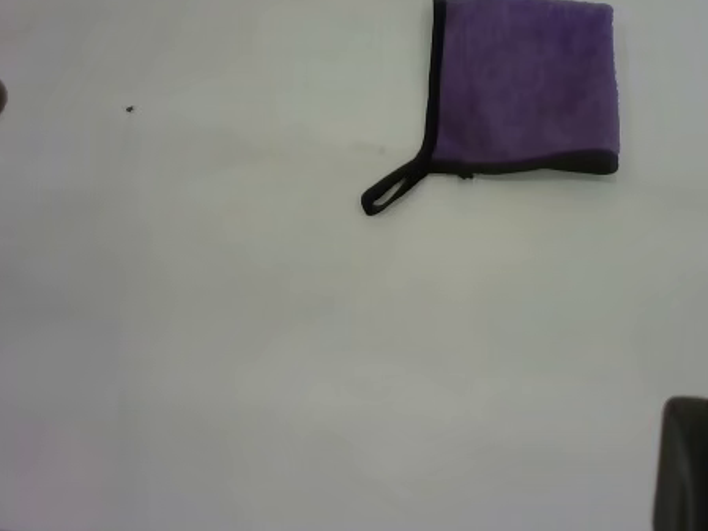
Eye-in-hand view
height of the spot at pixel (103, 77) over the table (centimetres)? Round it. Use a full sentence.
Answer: The spot at pixel (103, 77) is 0 centimetres above the table.
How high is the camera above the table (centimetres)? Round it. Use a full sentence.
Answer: The lens's height over the table is 47 centimetres.
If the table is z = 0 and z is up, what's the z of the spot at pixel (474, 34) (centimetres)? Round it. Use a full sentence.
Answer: The spot at pixel (474, 34) is 2 centimetres above the table.
